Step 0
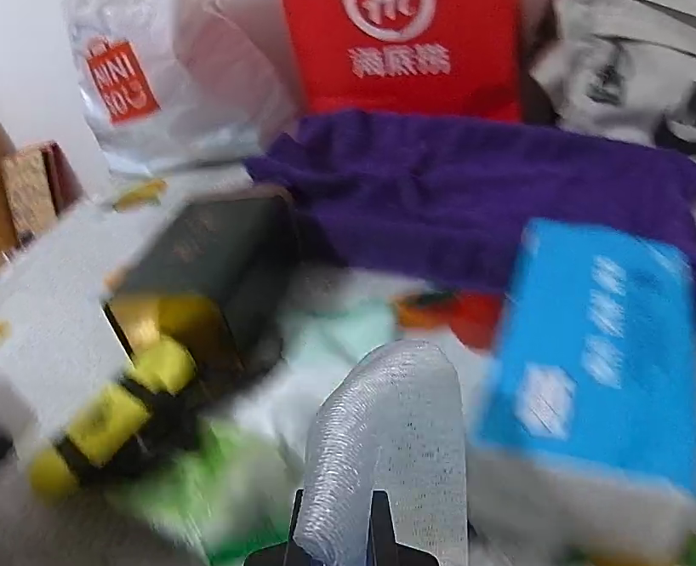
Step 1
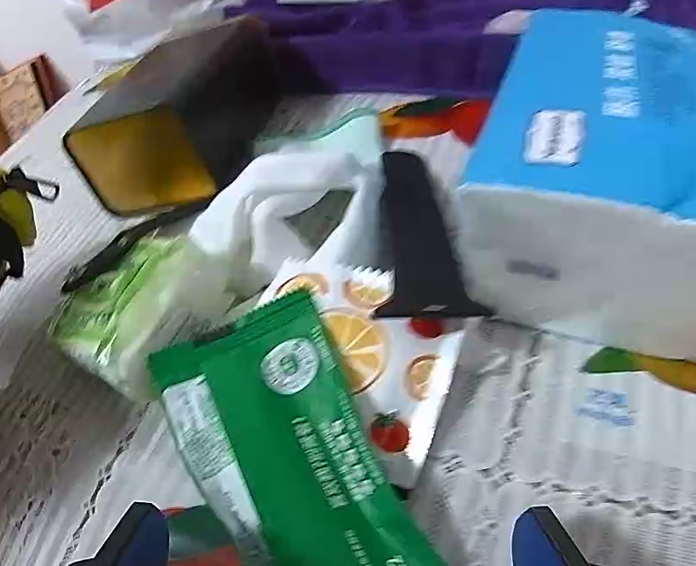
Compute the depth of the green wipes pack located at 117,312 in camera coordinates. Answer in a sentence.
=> That's 162 mm.
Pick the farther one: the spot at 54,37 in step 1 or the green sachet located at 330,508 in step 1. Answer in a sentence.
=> The spot at 54,37 in step 1, it's more distant.
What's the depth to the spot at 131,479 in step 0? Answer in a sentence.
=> The camera is 202 mm from the spot at 131,479 in step 0.
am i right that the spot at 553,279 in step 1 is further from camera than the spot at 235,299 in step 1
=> No
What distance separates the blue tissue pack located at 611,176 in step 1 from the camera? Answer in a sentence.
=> The blue tissue pack located at 611,176 in step 1 sits about 122 mm away.
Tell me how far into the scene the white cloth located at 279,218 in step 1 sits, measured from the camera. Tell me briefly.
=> Maybe 192 mm.
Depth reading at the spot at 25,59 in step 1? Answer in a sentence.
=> I'd say 789 mm.
